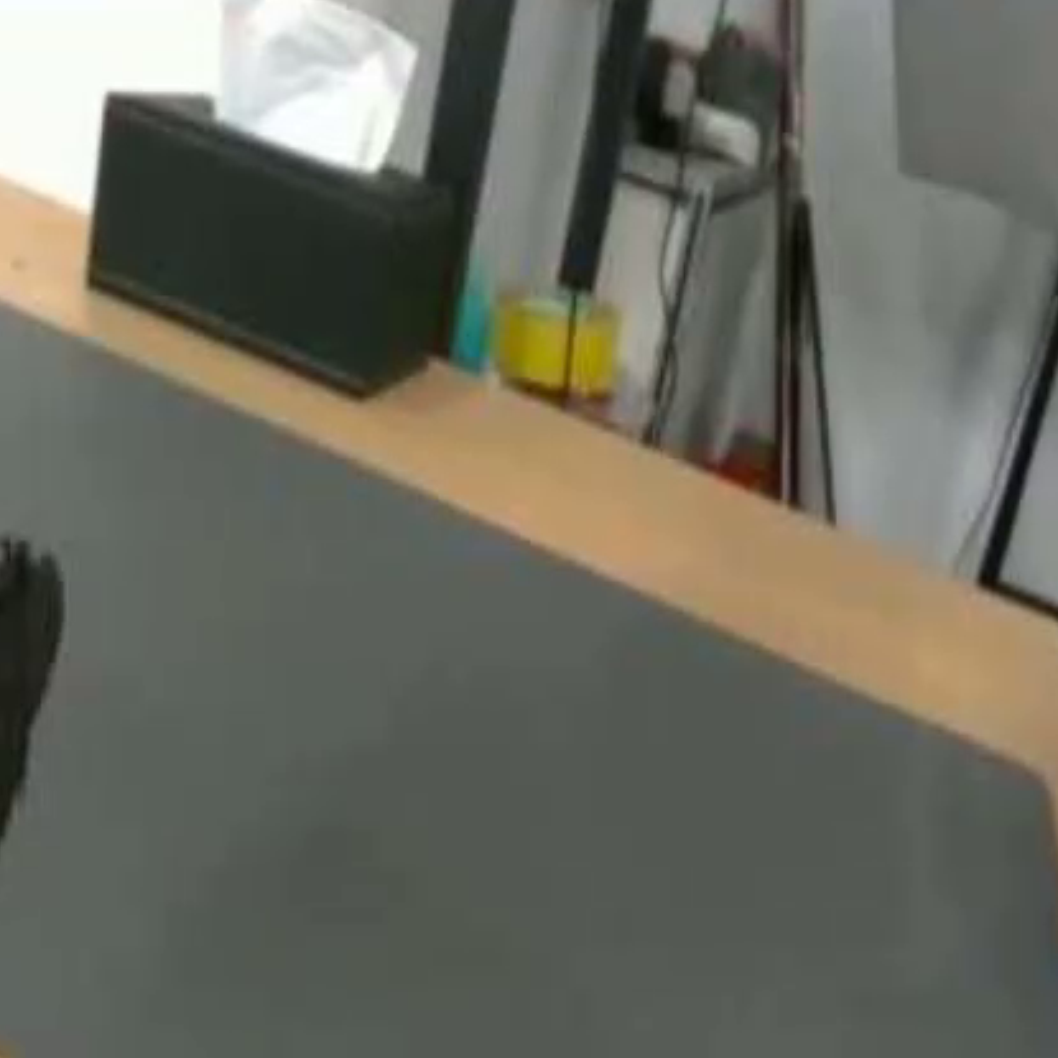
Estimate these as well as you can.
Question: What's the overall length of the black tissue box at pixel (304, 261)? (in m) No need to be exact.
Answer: 0.25m

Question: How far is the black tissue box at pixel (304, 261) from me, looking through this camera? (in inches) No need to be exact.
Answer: 30in

